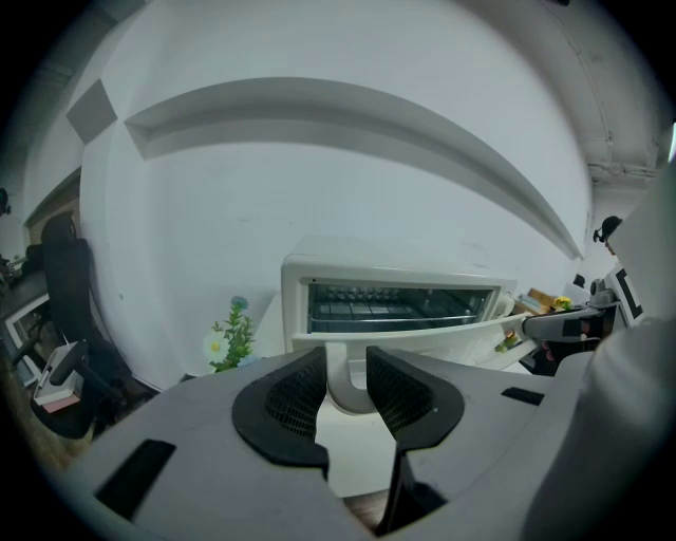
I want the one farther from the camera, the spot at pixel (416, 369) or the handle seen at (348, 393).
Looks like the handle seen at (348, 393).
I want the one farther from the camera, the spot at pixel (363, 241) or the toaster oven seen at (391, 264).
Looks like the spot at pixel (363, 241).
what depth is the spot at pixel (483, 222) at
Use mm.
Depth: 669 mm.
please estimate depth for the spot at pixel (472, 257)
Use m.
Roughly 0.720 m.
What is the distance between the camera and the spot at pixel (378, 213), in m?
About 0.583 m.
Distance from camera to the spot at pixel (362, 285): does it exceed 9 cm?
yep
